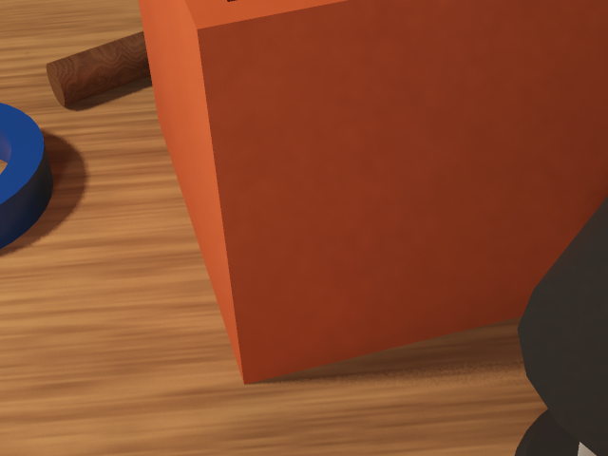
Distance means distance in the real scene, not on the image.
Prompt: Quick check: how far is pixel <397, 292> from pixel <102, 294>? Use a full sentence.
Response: Measured in 3D, the distance from pixel <397, 292> to pixel <102, 294> is 14.1 centimeters.

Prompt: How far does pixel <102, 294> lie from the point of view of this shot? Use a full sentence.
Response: As far as I can tell, pixel <102, 294> is 53.5 centimeters from the camera.

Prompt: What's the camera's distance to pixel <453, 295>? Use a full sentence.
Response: The estimated depth of pixel <453, 295> from the camera is 49.0 centimeters.

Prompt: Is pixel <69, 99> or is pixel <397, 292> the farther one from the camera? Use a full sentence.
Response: Of pixel <69, 99> and pixel <397, 292>, the more distant from the viewpoint is pixel <69, 99>.

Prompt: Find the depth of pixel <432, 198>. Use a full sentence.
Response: Seen from the camera, pixel <432, 198> lies at a depth of 45.2 centimeters.

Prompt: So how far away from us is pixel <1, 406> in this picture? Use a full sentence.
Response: The distance between the camera and pixel <1, 406> comes out to 48.7 centimeters.

